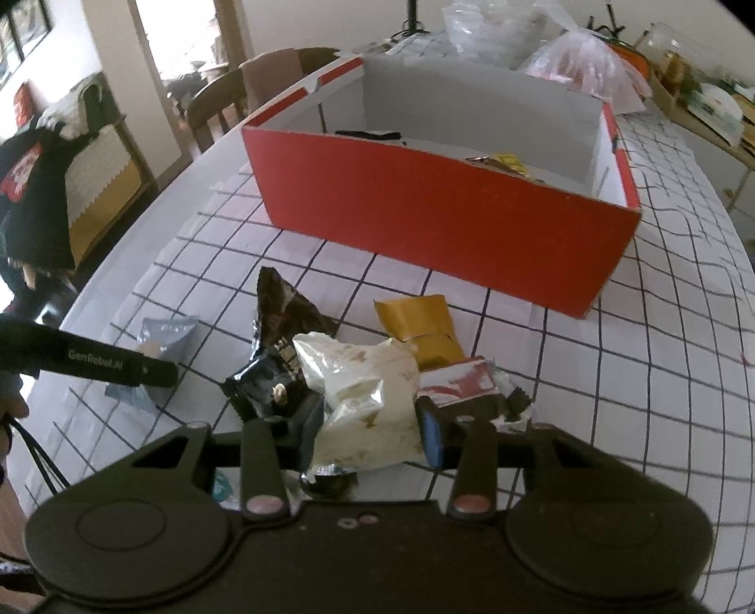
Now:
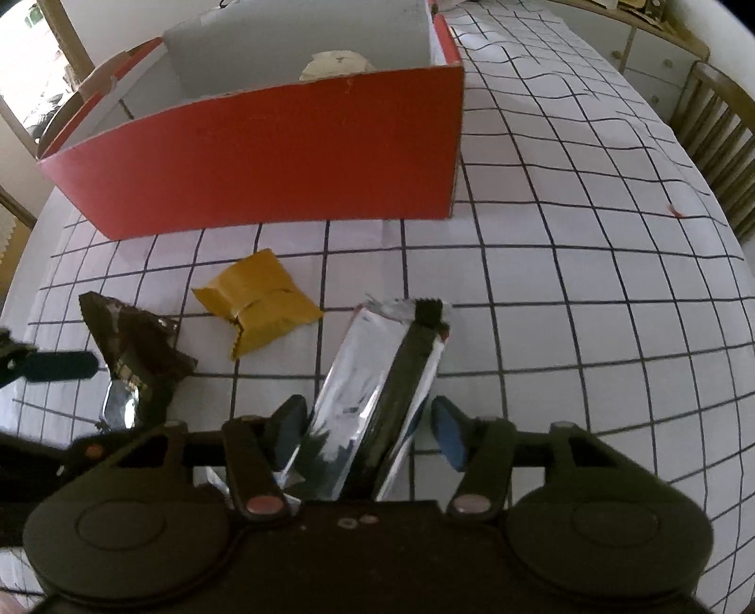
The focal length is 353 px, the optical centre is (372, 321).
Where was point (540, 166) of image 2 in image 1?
[653, 294]
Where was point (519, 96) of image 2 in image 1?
[649, 225]
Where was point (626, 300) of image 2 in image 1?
[690, 422]
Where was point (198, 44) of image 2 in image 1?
[394, 80]
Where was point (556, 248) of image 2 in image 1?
[651, 367]
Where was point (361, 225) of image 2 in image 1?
[515, 302]
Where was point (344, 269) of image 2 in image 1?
[495, 334]
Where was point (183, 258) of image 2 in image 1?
[351, 271]
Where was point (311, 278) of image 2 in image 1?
[468, 332]
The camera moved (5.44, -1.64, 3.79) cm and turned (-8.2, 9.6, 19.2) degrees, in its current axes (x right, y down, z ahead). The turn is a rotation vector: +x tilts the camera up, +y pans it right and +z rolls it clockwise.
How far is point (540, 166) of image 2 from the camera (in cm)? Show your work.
Match in image 1: (653, 294)
Lens distortion: too large to triangulate
Depth: about 22.5 cm
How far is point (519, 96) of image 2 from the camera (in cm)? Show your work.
Match in image 1: (649, 225)
Lens distortion: too large to triangulate
Depth: about 26.6 cm
